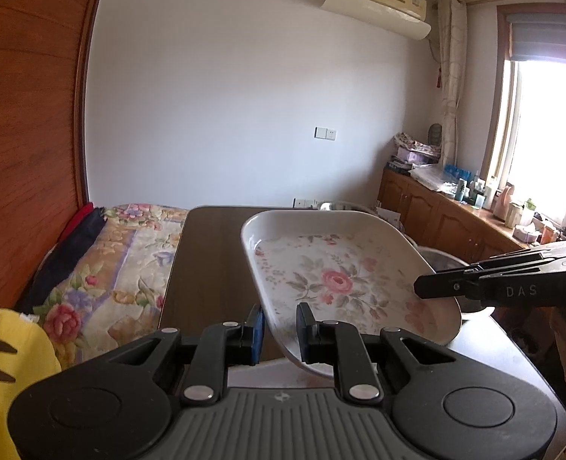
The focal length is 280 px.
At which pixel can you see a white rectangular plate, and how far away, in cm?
(337, 278), 19.6 cm

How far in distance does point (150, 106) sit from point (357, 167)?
5.146ft

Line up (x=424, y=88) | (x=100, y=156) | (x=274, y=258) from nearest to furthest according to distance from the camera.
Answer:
1. (x=274, y=258)
2. (x=100, y=156)
3. (x=424, y=88)

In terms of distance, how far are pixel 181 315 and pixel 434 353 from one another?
271 millimetres

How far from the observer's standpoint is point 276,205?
6.830ft

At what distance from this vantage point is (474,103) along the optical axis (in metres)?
1.48

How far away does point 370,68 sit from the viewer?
1.76 meters

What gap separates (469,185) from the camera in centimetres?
154.5

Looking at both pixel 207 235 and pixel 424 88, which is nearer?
pixel 207 235

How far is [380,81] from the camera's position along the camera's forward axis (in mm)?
1810

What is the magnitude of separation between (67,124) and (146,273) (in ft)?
2.13

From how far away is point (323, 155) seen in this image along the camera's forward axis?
6.524 feet

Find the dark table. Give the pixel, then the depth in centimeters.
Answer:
[209,267], 37.3 centimeters

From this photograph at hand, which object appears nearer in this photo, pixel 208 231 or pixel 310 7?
pixel 208 231

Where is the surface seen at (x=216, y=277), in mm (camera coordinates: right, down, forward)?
(-87, 62, 355)

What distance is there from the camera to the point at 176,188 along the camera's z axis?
6.213ft

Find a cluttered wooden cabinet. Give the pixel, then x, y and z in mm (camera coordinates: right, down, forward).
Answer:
[450, 218], at (965, -78, 1418)

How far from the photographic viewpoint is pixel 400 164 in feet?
6.32

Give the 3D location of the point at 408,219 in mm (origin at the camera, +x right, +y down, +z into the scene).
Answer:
(863, -79, 1807)

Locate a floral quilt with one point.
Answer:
(130,256)

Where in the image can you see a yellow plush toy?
(6,361)

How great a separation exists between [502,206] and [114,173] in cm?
250.9
